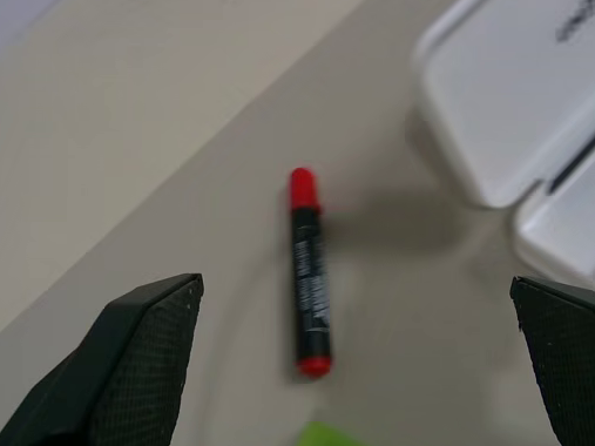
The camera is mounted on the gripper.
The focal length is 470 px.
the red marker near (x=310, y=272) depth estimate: 24.8 cm
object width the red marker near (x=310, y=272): 1.8 cm
